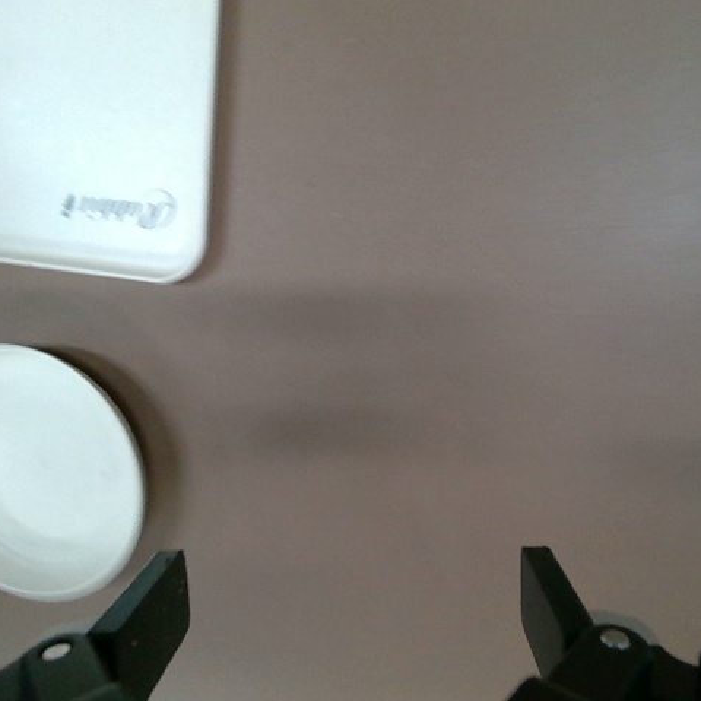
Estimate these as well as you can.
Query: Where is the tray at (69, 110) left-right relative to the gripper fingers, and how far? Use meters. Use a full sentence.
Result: The left-right offset of the tray at (69, 110) with respect to the end effector is 0.203 meters to the left.
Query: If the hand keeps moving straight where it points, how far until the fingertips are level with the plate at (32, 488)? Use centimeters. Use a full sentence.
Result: Along the gripper's pointing direction, the plate at (32, 488) lies ahead of the fingertips by 27.4 centimeters.
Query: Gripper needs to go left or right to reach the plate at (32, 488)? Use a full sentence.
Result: Relative to my fingers, the plate at (32, 488) is on my left.
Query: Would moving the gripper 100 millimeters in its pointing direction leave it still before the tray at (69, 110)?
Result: Yes
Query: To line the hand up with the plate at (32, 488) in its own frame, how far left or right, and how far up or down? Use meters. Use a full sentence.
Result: The in-plane displacement from the gripper axis to the plate at (32, 488) amounts to 0.270 meters to the left and 0.079 meters down.
